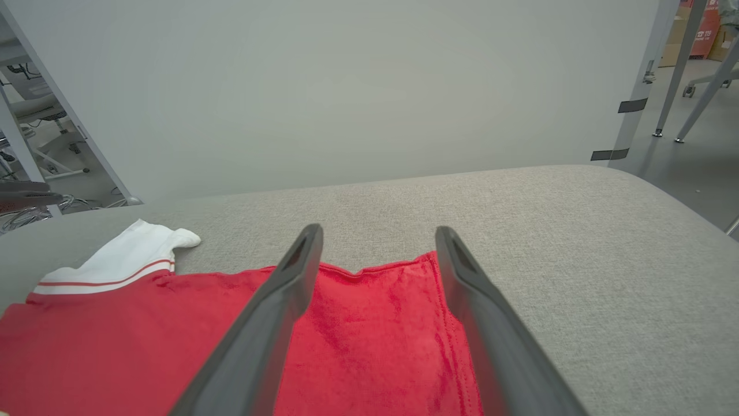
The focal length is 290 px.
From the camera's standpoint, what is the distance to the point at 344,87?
543mm

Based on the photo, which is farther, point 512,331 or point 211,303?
point 211,303

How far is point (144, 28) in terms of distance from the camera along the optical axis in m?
0.527

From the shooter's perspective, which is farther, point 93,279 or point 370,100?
point 370,100

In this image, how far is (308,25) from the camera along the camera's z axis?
1.611ft

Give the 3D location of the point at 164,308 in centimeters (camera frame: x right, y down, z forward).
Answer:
(-18.1, 9.2, 24.8)

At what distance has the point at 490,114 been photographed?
0.535 meters

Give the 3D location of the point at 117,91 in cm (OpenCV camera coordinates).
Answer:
(-56.1, -25.6, 61.3)

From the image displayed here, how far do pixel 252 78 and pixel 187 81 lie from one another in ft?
0.485

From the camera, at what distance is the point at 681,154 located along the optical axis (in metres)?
1.134

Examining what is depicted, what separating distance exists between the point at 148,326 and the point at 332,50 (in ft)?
1.595

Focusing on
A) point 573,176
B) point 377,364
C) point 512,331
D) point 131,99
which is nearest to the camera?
point 512,331

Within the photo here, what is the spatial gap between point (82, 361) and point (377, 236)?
0.270 m

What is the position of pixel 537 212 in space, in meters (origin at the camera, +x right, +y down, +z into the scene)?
(0.183, 0.008, 0.305)

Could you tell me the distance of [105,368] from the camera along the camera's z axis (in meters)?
0.206

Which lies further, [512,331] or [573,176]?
[573,176]

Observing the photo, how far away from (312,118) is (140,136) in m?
0.451

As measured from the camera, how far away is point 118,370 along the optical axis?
20.5 centimetres

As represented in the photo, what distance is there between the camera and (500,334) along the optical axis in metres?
0.066

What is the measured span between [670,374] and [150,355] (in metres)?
0.355

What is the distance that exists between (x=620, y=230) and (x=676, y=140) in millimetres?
1532

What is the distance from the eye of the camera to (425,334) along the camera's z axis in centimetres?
19.9

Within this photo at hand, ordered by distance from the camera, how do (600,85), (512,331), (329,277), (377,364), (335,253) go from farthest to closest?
1. (600,85)
2. (335,253)
3. (329,277)
4. (377,364)
5. (512,331)
